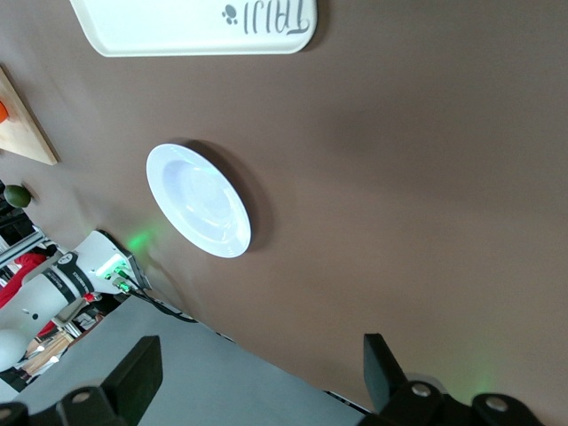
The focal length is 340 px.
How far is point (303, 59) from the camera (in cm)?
35.5
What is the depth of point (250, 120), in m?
0.442
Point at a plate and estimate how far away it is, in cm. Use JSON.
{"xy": [196, 197], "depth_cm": 59.9}
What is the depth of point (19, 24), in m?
0.609
